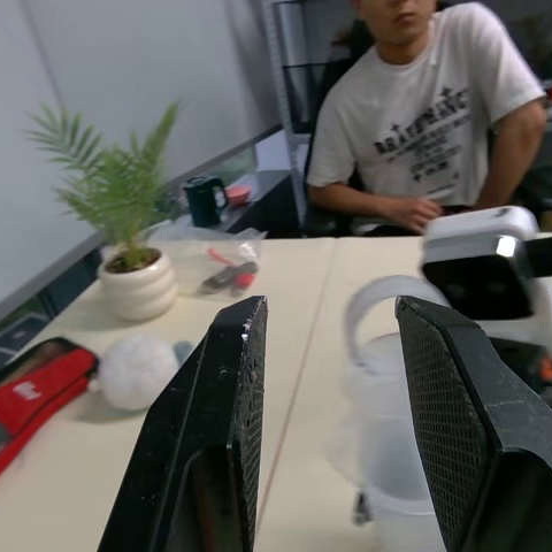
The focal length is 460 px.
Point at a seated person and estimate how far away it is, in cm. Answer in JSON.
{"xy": [427, 109], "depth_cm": 100.9}
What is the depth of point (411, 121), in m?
1.03
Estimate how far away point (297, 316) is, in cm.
58.7
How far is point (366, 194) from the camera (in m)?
1.11
